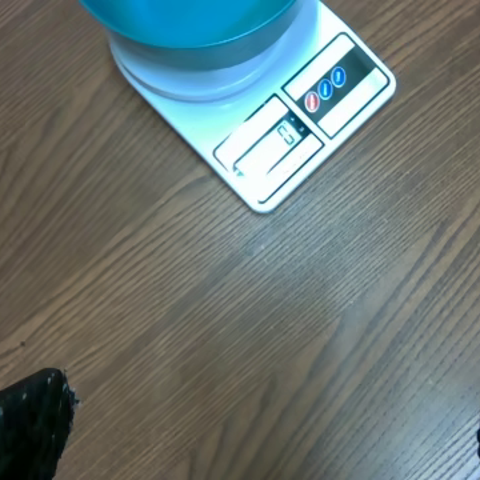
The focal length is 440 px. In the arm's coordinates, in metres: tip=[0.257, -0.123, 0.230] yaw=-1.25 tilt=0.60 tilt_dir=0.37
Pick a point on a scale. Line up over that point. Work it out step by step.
Scale: at (264, 114)
Spot straight below the gripper: (291, 329)
Offset right in the picture ≈ -0.021 m
Offset up in the picture ≈ 0.162 m
Picture right, in the arm's axes = (cos(yaw), sin(yaw)) = (cos(-1.25), sin(-1.25)) = (0.315, -0.949)
Picture up, in the arm's axes = (-sin(yaw), cos(yaw)) = (0.949, 0.315)
Move = offset right · picture right + offset up · picture up = -0.021 · (0.315, -0.949) + 0.162 · (0.949, 0.315) = (0.147, 0.071) m
New position = tip + move = (0.257, -0.123) + (0.147, 0.071) = (0.404, -0.052) m
Distance to move = √(0.147² + 0.071²) = 0.163 m
Lined up before the move (within 0.02 m)? 0.163 ≥ 0.02, so no
